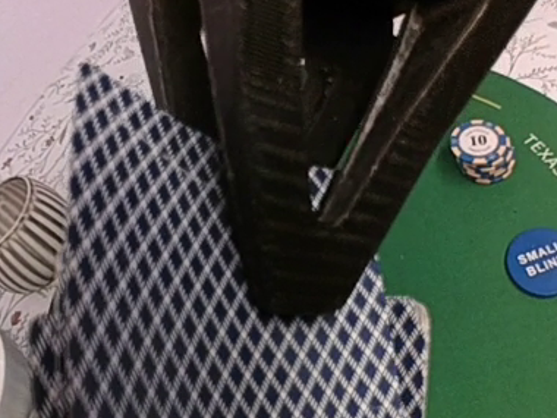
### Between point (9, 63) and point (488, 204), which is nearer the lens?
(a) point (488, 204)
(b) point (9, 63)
a

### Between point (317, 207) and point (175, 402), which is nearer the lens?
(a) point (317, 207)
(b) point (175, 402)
b

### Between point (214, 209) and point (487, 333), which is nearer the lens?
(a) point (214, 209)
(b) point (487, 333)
a

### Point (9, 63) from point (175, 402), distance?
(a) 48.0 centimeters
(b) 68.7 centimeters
b

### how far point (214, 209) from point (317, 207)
1.7 centimeters

